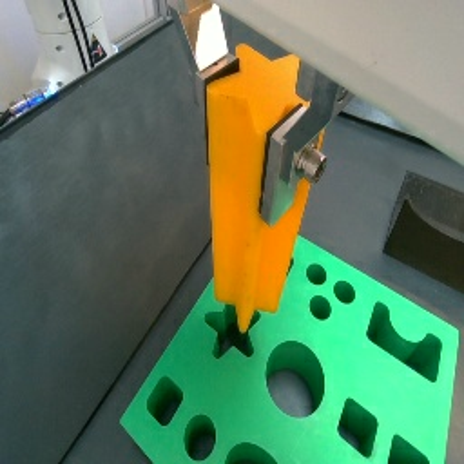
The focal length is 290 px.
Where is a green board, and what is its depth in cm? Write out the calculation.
Position in the image: (376, 368)
Endpoints: (167, 350), (455, 350)
Apparent span = 455 - 167 = 288 px
True span ≈ 27.1 cm
Depth = focal length * true span / apparent span = 290 * 27.1 / 288 = 27.3 cm
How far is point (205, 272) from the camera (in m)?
0.379
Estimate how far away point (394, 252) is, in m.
0.377
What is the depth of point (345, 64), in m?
0.073
